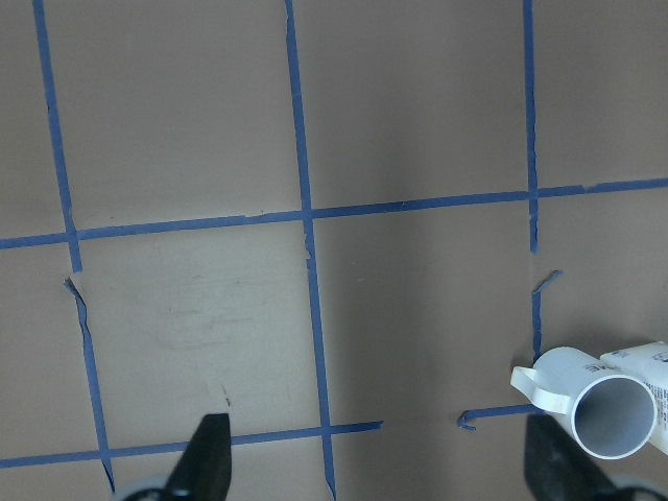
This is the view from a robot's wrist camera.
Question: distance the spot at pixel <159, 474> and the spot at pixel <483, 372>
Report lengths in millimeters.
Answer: 373 millimeters

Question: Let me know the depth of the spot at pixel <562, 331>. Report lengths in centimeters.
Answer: 53.3 centimeters

